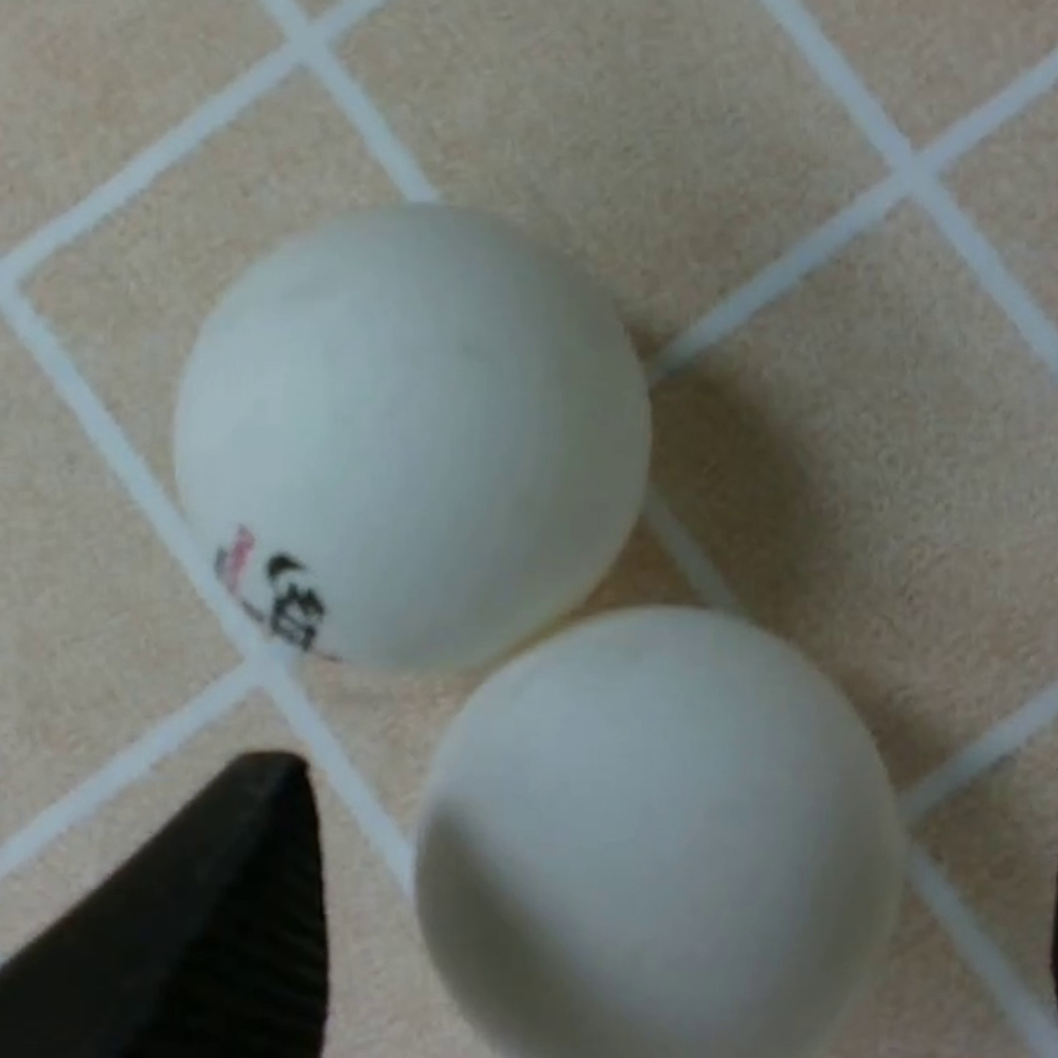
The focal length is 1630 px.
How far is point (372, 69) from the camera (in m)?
0.163
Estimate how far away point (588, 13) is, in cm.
16.2
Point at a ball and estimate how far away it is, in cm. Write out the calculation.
Location: (658, 830)
Edges: (417, 833), (902, 833)
Span in the image = 902 - 417 = 485 px
Real span ≈ 3.8 cm
Distance = focal length * real span / span in the image = 1630 * 3.8 / 485 = 12.8 cm
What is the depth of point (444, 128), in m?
0.162
